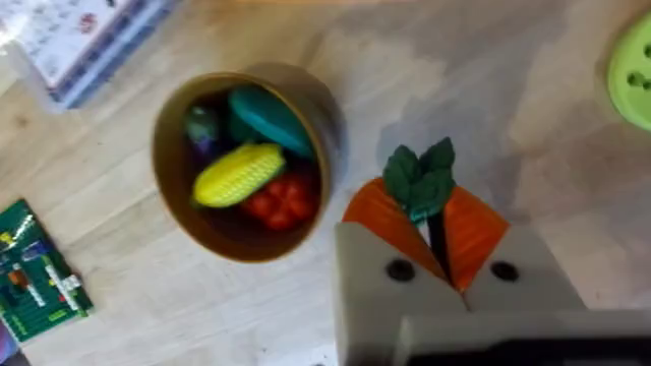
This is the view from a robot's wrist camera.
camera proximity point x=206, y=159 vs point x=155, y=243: Point x=206, y=159
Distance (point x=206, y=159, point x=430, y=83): 208 mm
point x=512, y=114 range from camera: 317 mm
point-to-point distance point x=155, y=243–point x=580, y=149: 441 mm
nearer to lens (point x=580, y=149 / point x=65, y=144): Point x=580, y=149
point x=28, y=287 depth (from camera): 492 mm
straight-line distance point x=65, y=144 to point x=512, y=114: 493 mm
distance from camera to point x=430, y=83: 330 mm
